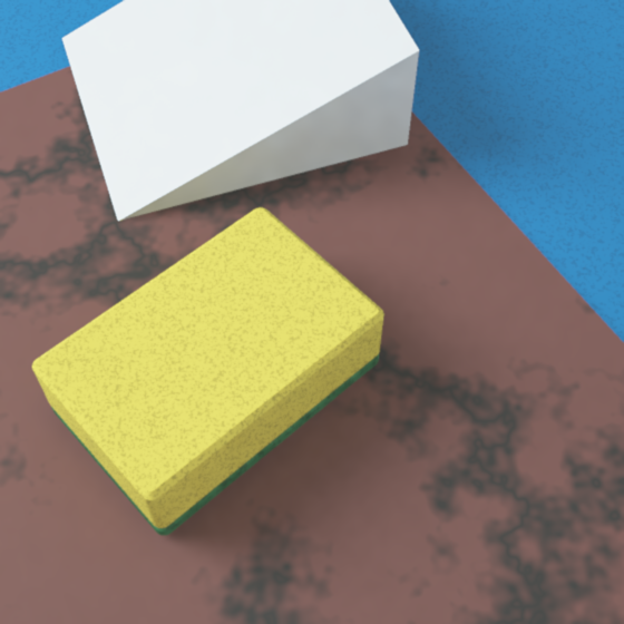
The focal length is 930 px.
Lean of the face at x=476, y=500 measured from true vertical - 90 deg
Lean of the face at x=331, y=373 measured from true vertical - 0 deg
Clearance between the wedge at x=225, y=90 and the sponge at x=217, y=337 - 3.9 cm
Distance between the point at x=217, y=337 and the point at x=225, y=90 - 13.2 cm
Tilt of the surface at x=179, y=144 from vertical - 68 deg
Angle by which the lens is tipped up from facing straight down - 34 deg
